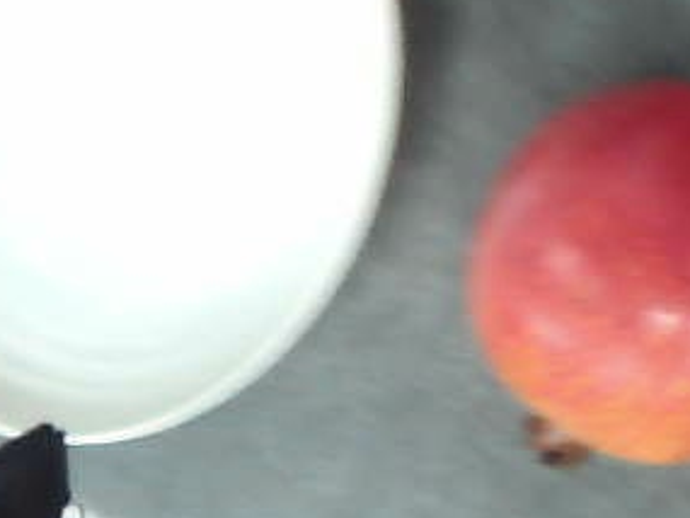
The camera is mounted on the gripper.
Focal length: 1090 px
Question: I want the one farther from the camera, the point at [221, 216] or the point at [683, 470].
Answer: the point at [221, 216]

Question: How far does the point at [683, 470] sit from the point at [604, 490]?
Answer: 2.1 cm

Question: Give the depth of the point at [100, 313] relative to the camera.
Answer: 32.8 cm

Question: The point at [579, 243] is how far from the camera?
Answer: 20.5 cm

